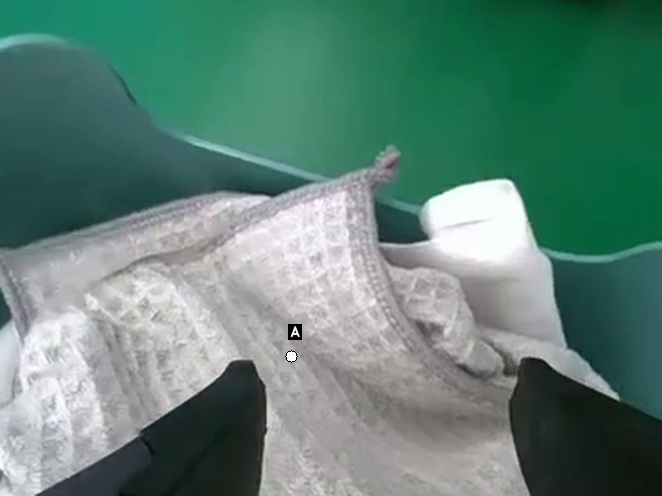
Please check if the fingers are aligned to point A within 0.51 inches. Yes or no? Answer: no
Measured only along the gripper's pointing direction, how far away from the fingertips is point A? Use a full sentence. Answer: Ignoring sideways offset, point A is ahead of the fingertips along the tool axis by 2.3 inches.
